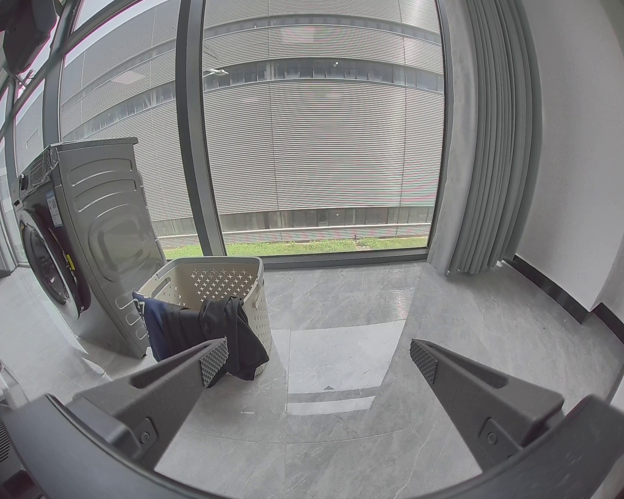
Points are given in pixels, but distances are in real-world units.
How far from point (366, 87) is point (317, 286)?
1148 mm

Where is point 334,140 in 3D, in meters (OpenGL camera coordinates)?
(0.123, 0.603, -1.007)

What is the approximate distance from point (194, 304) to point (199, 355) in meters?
0.805

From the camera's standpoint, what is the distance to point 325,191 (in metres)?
1.139

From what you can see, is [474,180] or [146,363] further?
[474,180]

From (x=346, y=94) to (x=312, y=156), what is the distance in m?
0.405

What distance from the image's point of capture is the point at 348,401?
1.740 ft

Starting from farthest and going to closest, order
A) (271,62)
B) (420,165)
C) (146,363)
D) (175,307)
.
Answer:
(420,165), (271,62), (146,363), (175,307)

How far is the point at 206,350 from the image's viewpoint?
90 mm

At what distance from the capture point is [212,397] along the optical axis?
529mm

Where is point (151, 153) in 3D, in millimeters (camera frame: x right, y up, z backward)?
(-992, 583, -933)

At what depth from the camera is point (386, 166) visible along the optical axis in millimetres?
1082

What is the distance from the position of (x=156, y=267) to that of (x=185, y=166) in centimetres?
52.4

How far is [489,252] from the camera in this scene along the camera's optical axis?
0.988 m

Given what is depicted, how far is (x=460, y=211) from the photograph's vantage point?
892 mm

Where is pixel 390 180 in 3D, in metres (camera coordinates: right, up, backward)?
(0.484, 0.423, -1.121)

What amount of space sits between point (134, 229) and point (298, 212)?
859 millimetres

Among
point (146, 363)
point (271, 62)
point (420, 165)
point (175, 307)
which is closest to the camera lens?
point (175, 307)

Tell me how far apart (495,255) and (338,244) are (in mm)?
1081

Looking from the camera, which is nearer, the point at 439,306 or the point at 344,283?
the point at 439,306

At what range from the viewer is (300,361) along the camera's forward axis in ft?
2.219

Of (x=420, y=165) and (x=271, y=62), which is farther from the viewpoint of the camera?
(x=420, y=165)

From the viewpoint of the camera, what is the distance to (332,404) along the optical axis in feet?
1.726
